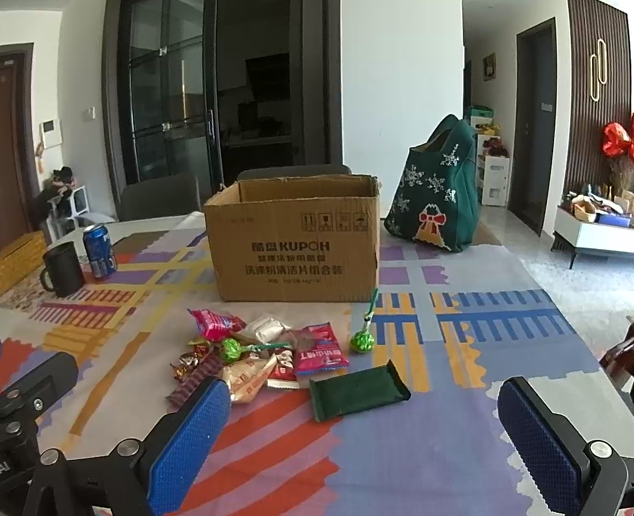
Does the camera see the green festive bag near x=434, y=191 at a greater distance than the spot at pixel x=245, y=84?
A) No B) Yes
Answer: A
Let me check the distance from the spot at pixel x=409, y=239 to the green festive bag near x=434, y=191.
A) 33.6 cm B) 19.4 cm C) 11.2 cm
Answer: C
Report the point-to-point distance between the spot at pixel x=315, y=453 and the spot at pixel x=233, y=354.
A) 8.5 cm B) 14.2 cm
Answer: B
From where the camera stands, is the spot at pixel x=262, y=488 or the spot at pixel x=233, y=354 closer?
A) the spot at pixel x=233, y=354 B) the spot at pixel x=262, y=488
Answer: B
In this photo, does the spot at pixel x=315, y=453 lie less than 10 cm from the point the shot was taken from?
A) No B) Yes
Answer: A
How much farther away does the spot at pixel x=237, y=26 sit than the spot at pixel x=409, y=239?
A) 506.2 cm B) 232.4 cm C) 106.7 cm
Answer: B
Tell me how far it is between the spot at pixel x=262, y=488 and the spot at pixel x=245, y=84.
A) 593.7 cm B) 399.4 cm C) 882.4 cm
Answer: B
